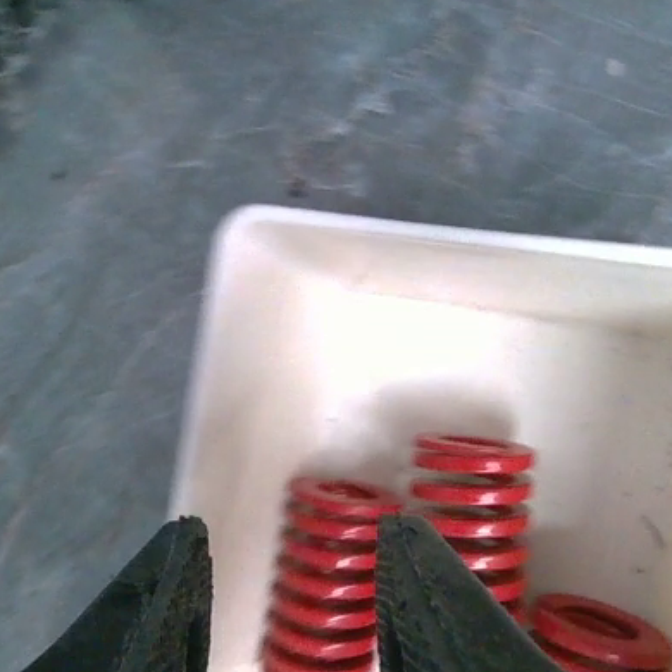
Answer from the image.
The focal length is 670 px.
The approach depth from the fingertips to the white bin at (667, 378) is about 79 mm.
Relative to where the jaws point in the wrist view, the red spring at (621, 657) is 51 mm down.
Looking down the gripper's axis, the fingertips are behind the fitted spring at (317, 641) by 46 mm.
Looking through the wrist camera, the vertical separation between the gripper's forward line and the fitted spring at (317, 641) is 65 mm down.
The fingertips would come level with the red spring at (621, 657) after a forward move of 30 mm.
